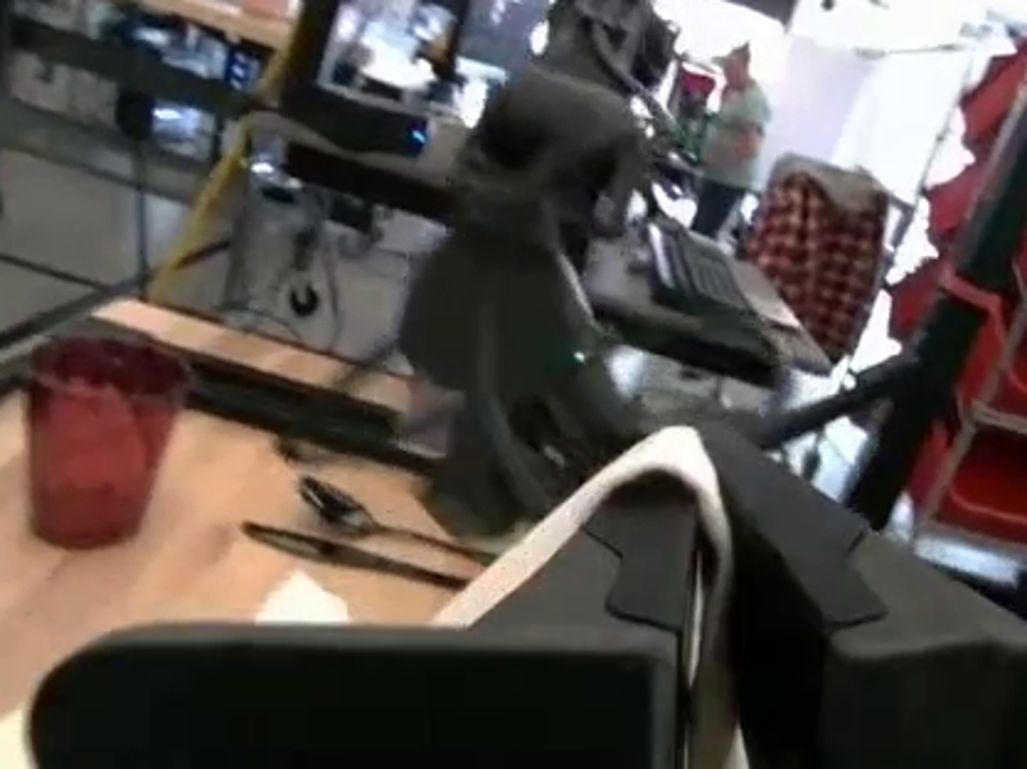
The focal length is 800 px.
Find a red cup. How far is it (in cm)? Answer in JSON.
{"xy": [107, 390], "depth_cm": 50.1}
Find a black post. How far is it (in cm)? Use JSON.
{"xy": [1025, 156], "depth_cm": 67.8}
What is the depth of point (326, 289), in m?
3.340
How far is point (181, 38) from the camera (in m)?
2.984
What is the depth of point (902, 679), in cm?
4.8
